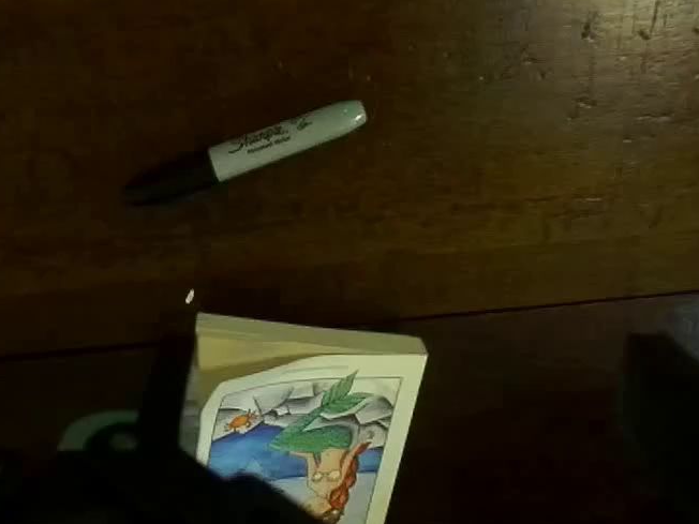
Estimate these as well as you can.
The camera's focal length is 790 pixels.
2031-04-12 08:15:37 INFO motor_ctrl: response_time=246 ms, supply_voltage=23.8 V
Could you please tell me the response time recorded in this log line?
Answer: 246 ms
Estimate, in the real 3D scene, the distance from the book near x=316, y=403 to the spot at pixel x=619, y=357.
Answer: 21.2 cm
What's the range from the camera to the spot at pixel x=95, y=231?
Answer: 45.6 cm
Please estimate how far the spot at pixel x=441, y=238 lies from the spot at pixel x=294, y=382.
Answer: 13.3 cm
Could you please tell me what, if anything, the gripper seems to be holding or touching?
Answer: Apparently the illustrated book.
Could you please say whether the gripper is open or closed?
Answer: It appears to be open.
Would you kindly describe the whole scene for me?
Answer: A dimly lit dark brown wooden surface holds a Sharpie marker with a pale body and a black cap. Below it is a book with an illustration of a red-haired mermaid with a green tail, along with a small orange crab. Dark, shadowy shapes, likely parts of the gripper, appear along the lower edges of the view.
